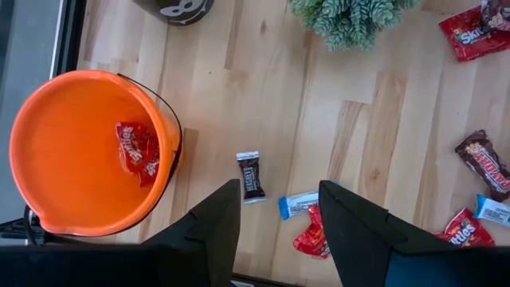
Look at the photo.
Which direction, left or right, is a sideways-moving arm going if it passes over the red wrapper at (311,243) before the red candy at (476,41)? right
After turning the image 90 degrees counterclockwise, is the red wrapper at (311,243) below or above the red candy at (476,41)? below
If the photo is trimmed a little at a time from the top, which of the red wrapper at (311,243) or the red candy at (476,41) gets cut off first? the red candy
